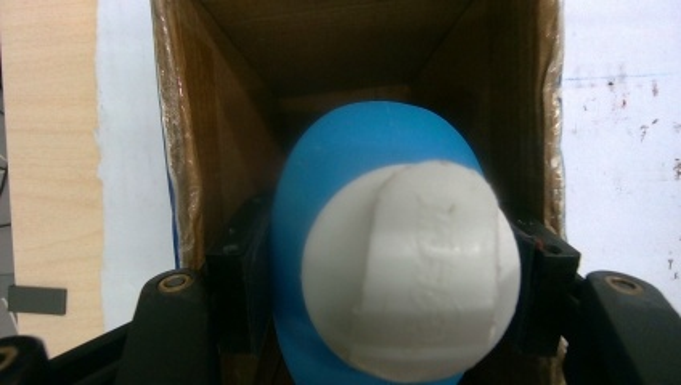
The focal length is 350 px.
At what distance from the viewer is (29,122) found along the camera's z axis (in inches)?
10.69

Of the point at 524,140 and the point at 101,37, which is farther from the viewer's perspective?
the point at 101,37

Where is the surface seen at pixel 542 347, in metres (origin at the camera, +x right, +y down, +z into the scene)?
(0.044, 0.034, 0.076)

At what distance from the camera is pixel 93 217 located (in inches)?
10.68

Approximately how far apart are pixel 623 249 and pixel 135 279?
0.365 meters

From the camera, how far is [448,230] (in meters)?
0.059

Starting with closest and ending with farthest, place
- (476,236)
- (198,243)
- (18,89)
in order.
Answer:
1. (476,236)
2. (198,243)
3. (18,89)

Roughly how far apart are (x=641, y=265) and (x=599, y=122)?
0.109m

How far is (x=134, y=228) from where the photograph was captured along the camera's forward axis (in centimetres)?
26.3

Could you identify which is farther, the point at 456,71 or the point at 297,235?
the point at 456,71

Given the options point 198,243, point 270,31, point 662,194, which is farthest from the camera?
point 662,194

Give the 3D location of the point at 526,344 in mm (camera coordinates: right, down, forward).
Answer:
(40, 33, 76)

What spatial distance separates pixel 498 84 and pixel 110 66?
0.275m

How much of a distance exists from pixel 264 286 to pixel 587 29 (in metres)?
0.292

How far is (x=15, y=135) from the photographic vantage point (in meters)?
0.273

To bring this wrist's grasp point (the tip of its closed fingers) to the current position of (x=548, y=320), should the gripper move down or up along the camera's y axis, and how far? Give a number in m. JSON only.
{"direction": "down", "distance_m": 0.019}

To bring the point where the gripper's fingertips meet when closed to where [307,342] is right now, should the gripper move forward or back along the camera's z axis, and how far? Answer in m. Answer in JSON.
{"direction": "back", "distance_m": 0.036}

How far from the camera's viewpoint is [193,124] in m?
0.096

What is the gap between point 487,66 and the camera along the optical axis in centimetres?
11.7

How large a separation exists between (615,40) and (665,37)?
0.113 ft

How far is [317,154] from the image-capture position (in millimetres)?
81

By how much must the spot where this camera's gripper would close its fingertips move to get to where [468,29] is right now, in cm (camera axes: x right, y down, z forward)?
(3.8, -6.9, 1.7)

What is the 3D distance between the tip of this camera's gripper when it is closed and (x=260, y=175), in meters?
0.074

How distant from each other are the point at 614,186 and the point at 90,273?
40.3 cm

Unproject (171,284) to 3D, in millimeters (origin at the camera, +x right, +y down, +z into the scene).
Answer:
(-33, 18, 68)

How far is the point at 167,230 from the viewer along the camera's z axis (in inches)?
10.30

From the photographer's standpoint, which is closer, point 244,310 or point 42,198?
point 244,310
